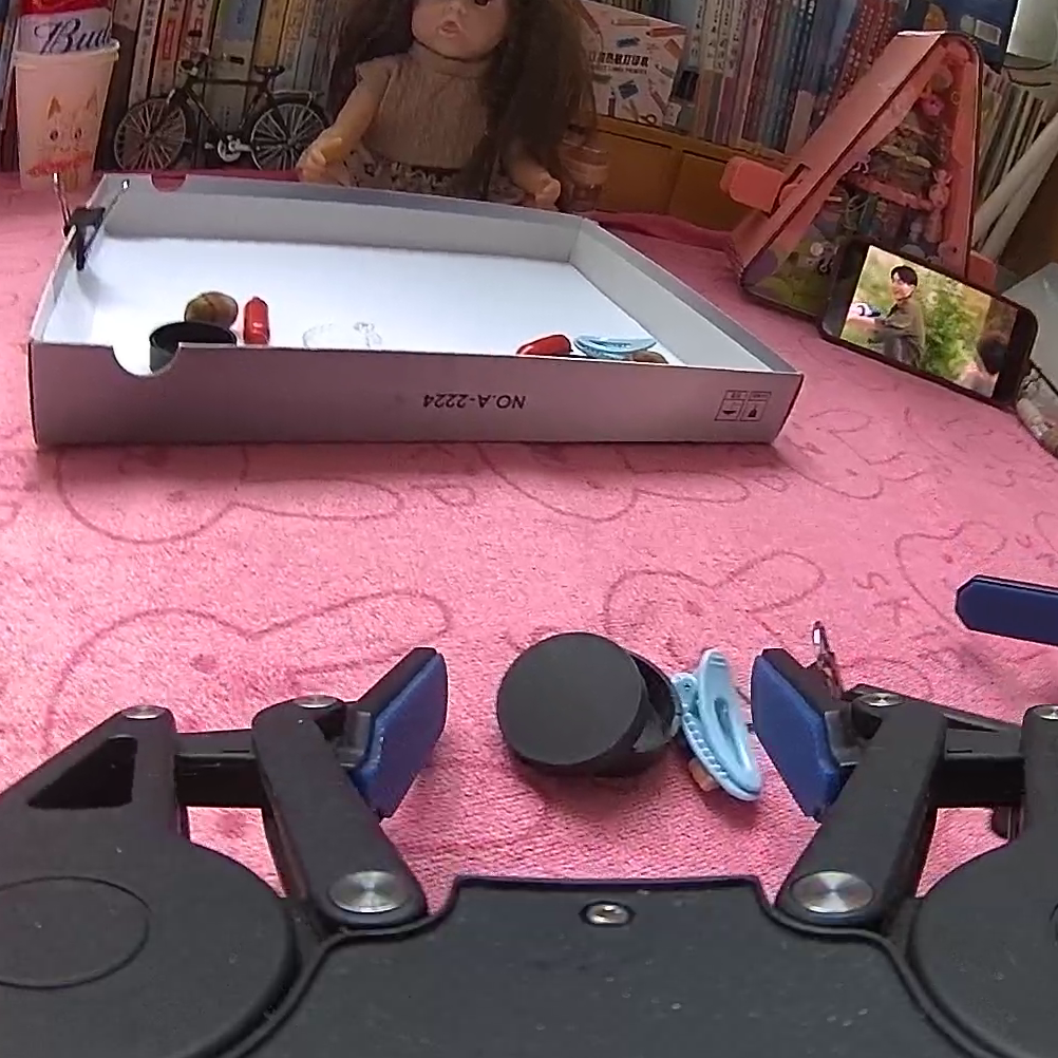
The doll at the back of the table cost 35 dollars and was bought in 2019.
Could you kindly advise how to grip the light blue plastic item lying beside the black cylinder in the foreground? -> Gently, by its sides, please.
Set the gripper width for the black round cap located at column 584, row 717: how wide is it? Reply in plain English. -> Measured across, the black round cap located at column 584, row 717 comes to 4.2 centimeters.
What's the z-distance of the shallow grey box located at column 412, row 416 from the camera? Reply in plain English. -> The shallow grey box located at column 412, row 416 lies at roughly 25.7 centimeters from the camera.
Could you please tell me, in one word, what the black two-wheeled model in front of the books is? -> Bicycle
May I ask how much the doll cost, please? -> It cost 35 dollars.
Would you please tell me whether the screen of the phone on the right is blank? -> No, the screen is showing a picture with a person in it.
